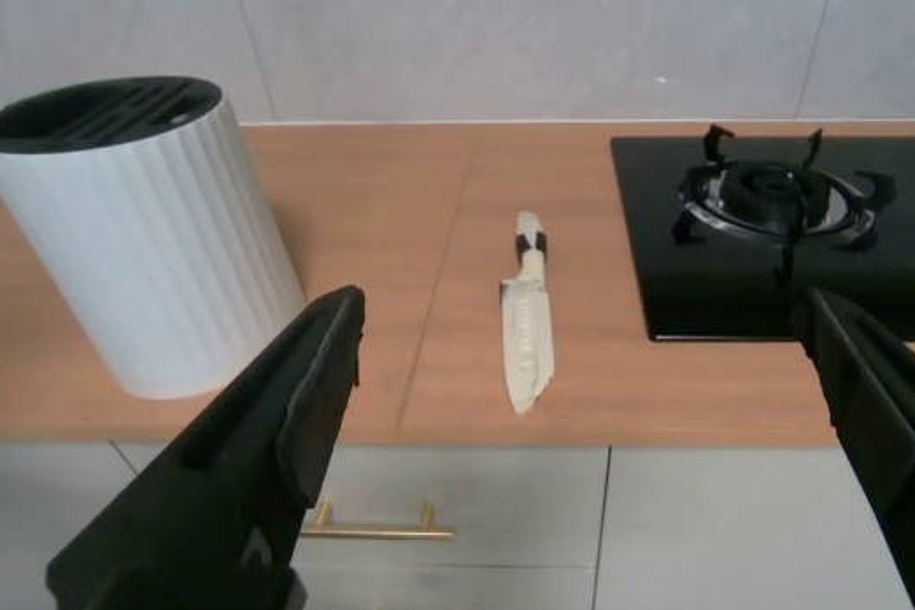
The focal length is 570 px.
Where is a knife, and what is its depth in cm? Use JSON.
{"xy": [528, 316], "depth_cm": 49.2}
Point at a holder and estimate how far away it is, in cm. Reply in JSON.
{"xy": [148, 228], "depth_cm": 34.9}
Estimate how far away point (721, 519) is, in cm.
52.9
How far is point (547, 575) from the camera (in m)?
0.612
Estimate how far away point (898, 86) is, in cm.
85.2
